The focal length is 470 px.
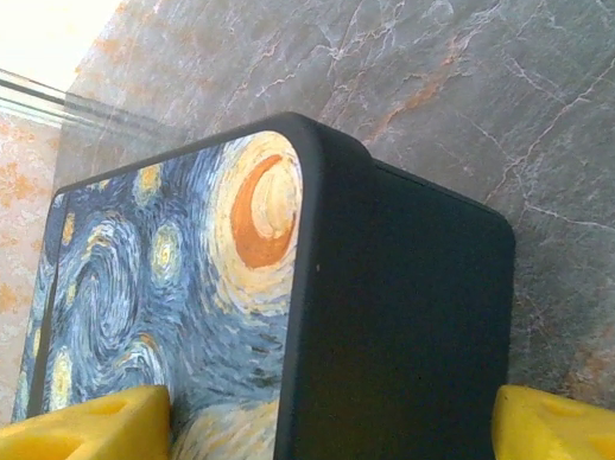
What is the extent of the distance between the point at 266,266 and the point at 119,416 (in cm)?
3.5

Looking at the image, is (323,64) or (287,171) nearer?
(287,171)

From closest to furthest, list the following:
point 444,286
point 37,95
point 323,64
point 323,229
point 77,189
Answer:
point 323,229 < point 444,286 < point 77,189 < point 323,64 < point 37,95

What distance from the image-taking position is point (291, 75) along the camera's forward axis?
0.713 ft

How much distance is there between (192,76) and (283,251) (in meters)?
0.258

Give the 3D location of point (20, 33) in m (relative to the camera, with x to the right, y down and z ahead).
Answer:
(-0.321, -0.220, 0.537)

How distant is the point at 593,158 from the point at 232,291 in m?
0.092

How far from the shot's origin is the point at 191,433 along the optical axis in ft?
0.289

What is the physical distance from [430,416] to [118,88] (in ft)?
1.376

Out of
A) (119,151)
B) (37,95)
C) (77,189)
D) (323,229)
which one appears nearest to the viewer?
(323,229)

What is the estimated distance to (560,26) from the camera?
0.122m

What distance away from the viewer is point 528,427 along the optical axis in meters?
0.076

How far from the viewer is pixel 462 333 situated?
101 millimetres

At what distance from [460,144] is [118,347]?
11.2cm

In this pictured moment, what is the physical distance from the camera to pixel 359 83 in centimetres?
18.1

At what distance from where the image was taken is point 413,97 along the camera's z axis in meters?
0.158

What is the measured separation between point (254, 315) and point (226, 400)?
1.6 cm

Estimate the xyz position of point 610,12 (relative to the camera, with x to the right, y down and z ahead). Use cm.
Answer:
(7.7, -5.5, 11.3)

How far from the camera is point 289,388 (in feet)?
0.229

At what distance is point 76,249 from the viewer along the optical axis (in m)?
0.161

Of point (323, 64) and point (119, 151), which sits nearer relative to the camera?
point (323, 64)

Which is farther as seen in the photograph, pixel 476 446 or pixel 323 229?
pixel 476 446

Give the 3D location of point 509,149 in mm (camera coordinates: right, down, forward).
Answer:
(57, -23, 128)
